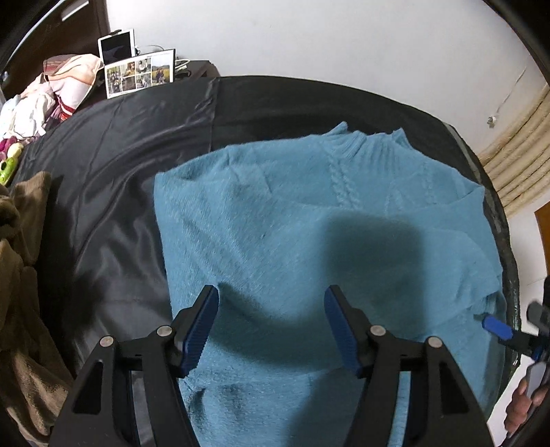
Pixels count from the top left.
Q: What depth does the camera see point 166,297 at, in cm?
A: 14.7 cm
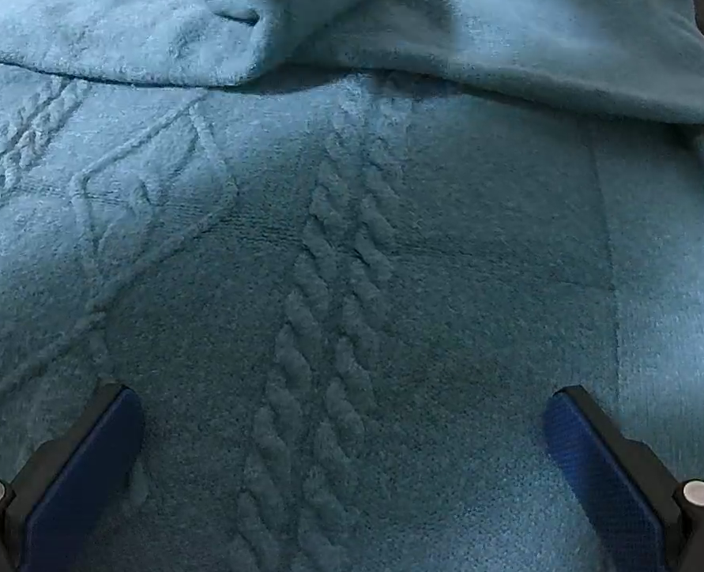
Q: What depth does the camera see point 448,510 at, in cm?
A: 10.1 cm
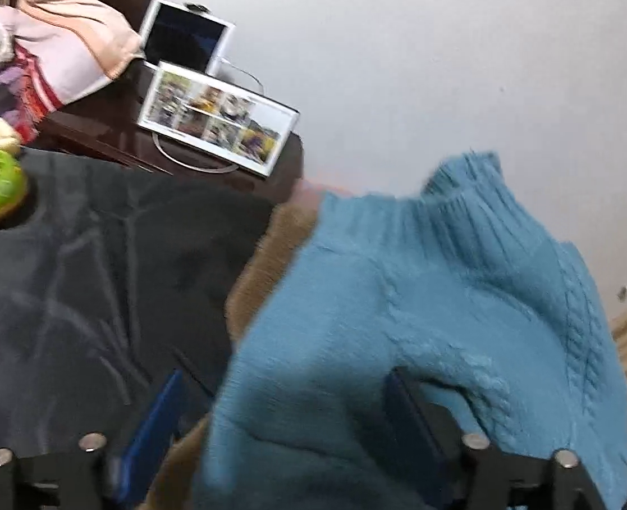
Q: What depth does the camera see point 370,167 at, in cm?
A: 89.4 cm
